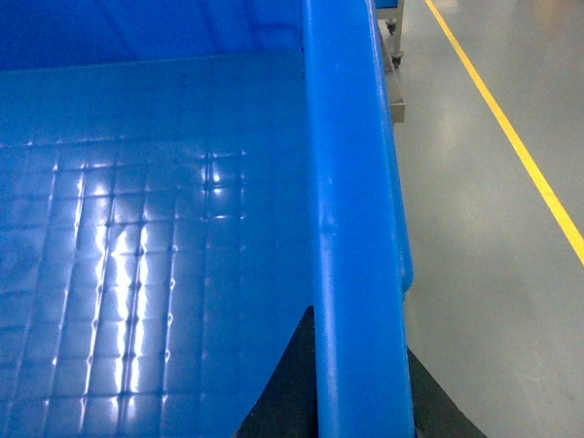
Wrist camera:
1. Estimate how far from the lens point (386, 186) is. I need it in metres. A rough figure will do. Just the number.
0.07
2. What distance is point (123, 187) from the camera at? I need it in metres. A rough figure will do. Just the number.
0.26
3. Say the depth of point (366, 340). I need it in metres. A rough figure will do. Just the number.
0.07
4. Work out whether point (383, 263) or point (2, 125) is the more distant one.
point (2, 125)
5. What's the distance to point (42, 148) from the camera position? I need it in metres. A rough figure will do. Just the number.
0.28
